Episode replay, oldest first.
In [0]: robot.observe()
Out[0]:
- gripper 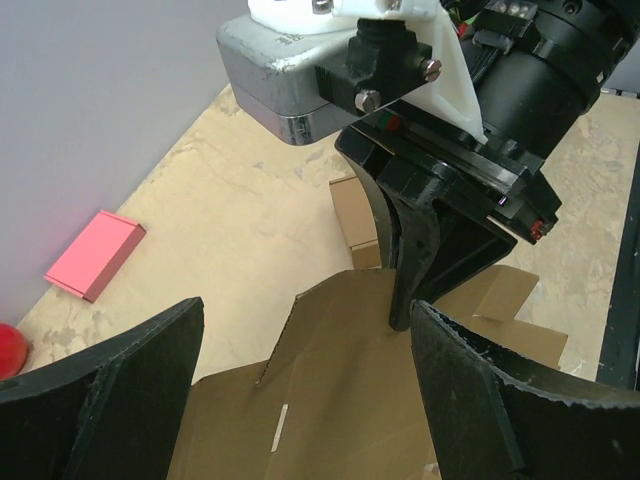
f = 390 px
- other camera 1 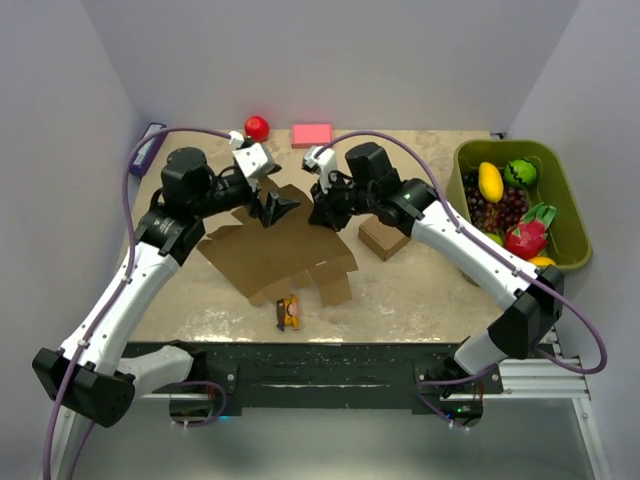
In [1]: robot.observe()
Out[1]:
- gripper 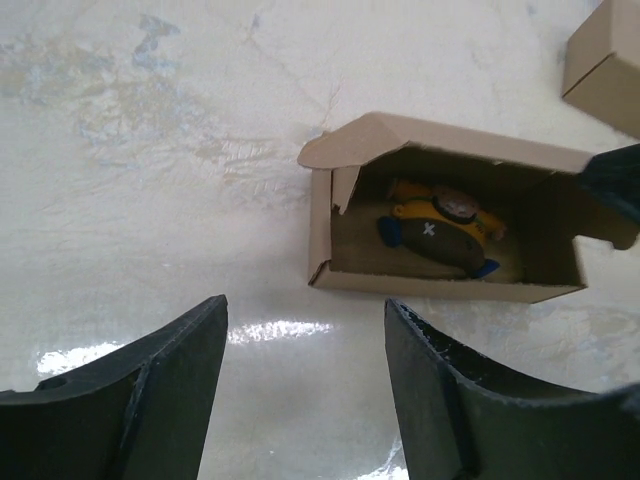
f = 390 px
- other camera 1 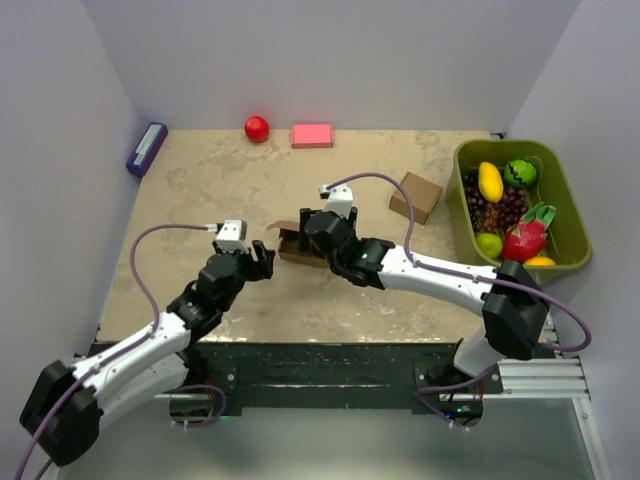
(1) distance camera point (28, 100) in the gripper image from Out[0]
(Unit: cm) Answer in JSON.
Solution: {"estimate_cm": 47.4}
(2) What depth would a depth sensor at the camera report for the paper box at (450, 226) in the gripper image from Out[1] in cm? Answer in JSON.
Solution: {"estimate_cm": 27.4}
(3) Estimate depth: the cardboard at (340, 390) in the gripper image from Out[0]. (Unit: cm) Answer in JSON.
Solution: {"estimate_cm": 21.1}
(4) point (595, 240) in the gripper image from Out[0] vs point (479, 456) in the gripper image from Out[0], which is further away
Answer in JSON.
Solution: {"estimate": "point (595, 240) in the gripper image from Out[0]"}
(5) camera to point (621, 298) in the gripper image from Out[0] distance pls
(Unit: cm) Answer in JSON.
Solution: {"estimate_cm": 45.3}
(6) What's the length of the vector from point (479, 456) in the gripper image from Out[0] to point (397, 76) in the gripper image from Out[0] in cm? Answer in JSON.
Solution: {"estimate_cm": 8.9}
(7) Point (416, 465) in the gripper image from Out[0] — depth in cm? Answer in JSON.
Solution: {"estimate_cm": 31.0}
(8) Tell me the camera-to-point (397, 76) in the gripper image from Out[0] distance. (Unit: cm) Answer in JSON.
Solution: {"estimate_cm": 9.6}
